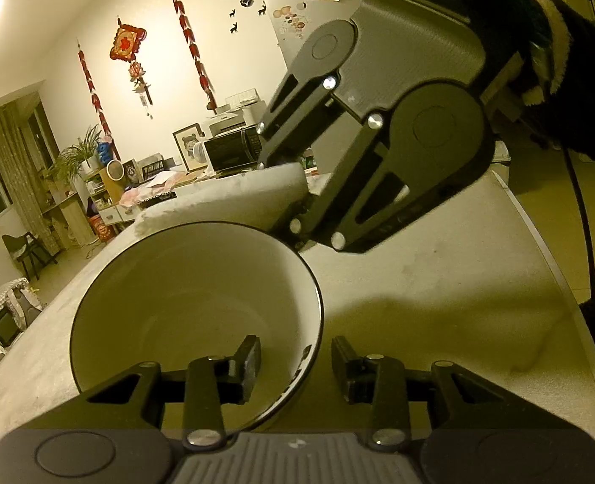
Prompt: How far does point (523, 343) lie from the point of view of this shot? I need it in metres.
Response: 0.133 m.

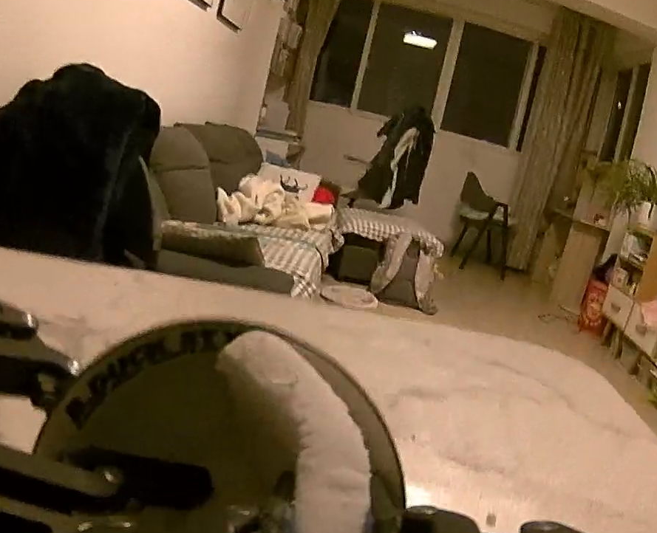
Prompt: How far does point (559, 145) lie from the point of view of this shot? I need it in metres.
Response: 4.318 m.

